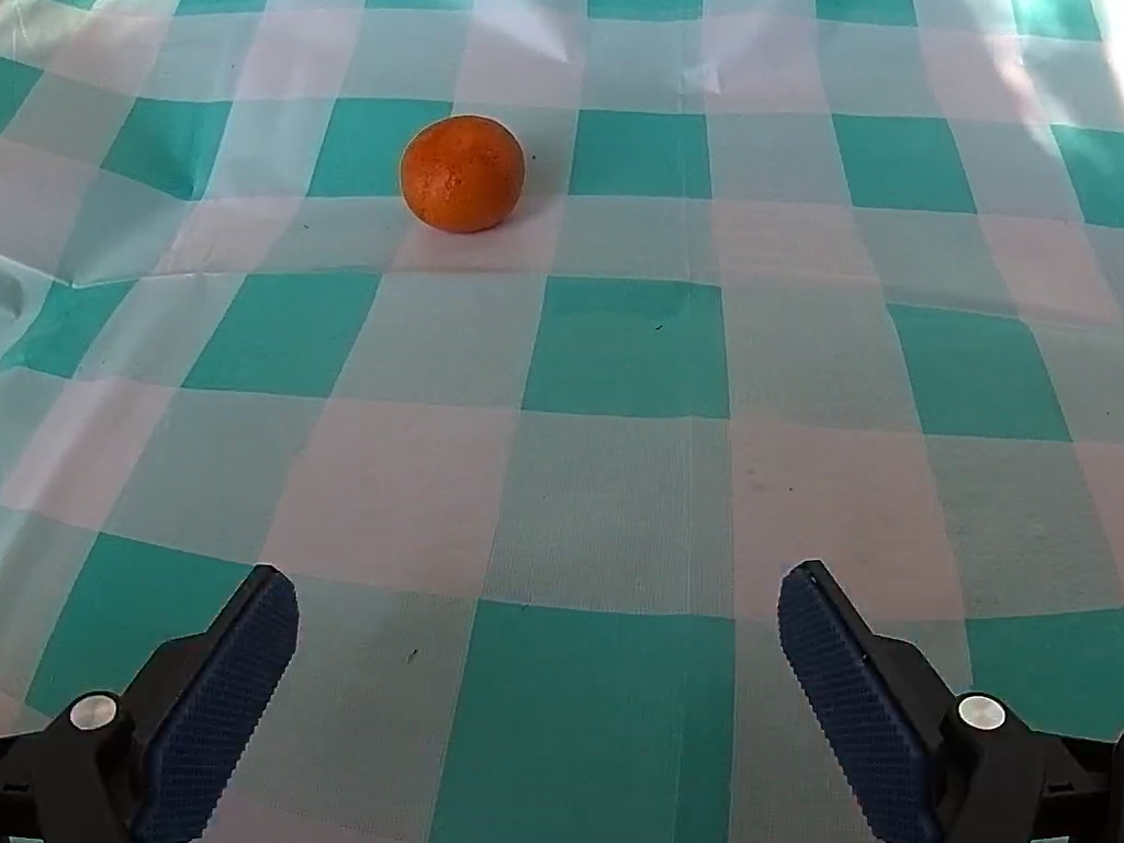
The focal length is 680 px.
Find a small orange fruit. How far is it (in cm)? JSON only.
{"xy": [464, 164], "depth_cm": 21.9}
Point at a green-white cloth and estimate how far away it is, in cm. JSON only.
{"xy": [946, 243], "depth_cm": 21.7}
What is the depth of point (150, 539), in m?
0.158
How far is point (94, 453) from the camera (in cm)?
17.9
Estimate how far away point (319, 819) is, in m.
0.110
